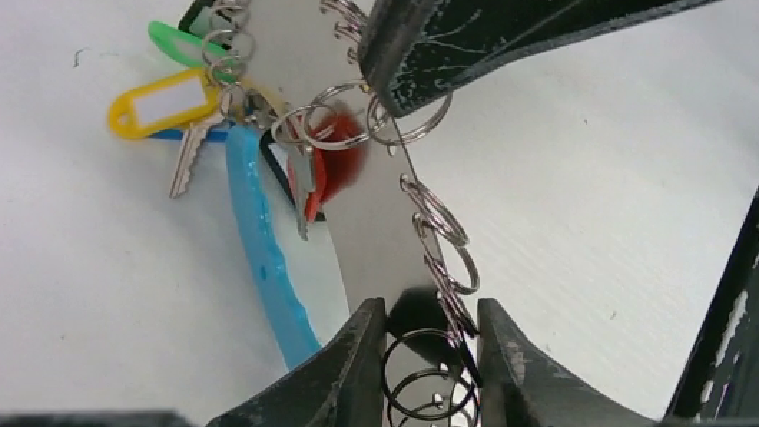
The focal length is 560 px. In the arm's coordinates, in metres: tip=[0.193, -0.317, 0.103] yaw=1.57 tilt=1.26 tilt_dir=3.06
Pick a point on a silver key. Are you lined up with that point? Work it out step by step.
Silver key: pixel (194, 138)
Where the gripper would land if it went straight down: (431, 310)
Offset right in the image ≈ -0.082 m
Offset up in the image ≈ 0.087 m
Image right, in the arm's axes = (cos(yaw), sin(yaw)) = (cos(1.57), sin(1.57)) = (0.001, 1.000)
Image up, in the arm's axes = (-sin(yaw), cos(yaw)) = (-1.000, 0.001)
Move = offset right * image right + offset up * image up = -0.082 * (0.001, 1.000) + 0.087 * (-1.000, 0.001) = (-0.087, -0.082) m
New position = tip + move = (0.193, -0.317) + (-0.087, -0.082) = (0.106, -0.399) m
Length of the move = sqrt((-0.087)^2 + (-0.082)^2) = 0.120 m
Lined up (within 0.02 m)? 0.120 >= 0.02, so no
